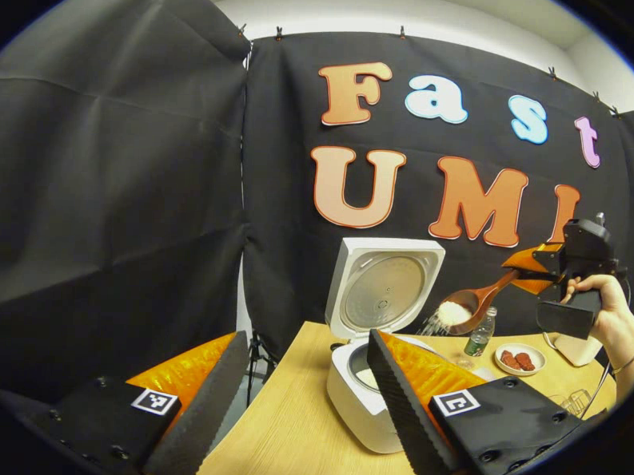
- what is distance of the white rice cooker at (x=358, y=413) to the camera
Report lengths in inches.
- 13.2 in
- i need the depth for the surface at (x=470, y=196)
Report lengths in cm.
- 76.0 cm
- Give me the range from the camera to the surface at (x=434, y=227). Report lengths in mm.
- 816 mm
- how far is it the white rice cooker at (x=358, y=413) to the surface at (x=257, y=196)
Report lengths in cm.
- 91.5 cm
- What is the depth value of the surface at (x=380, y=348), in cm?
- 12.4 cm
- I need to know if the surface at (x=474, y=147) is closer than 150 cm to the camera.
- Yes
